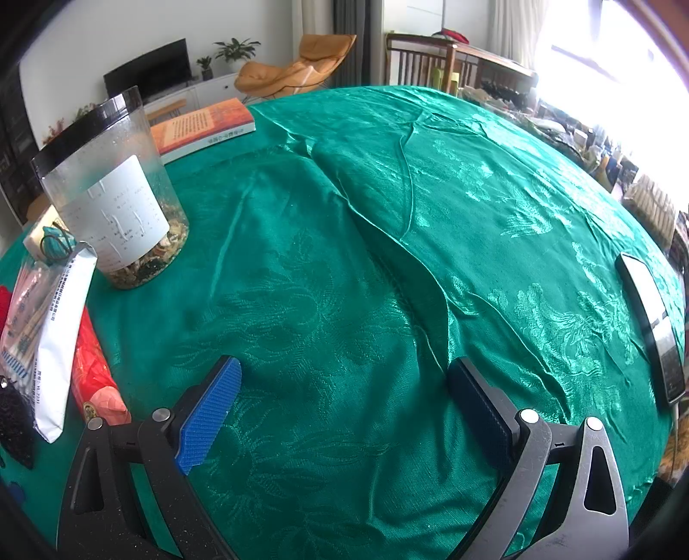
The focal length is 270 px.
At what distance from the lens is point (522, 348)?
114 millimetres

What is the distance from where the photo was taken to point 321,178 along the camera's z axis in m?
0.206

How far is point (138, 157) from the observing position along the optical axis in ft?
0.347

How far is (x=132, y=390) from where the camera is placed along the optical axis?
104mm

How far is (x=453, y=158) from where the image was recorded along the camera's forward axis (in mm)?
238

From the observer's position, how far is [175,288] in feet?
0.476

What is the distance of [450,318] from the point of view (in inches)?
4.74

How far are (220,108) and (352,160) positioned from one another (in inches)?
10.76

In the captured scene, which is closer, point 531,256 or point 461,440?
point 461,440

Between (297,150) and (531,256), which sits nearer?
(531,256)

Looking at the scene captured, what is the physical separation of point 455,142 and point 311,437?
0.326 meters

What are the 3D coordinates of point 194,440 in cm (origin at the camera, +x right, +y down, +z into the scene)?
(-4.6, 4.9, 6.4)

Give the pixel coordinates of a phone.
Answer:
(655, 332)

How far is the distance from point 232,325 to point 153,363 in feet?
0.175

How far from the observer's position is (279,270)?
0.496 ft

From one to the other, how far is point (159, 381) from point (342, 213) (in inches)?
6.10

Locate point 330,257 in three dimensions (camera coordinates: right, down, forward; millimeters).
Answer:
(-6, -16, 156)
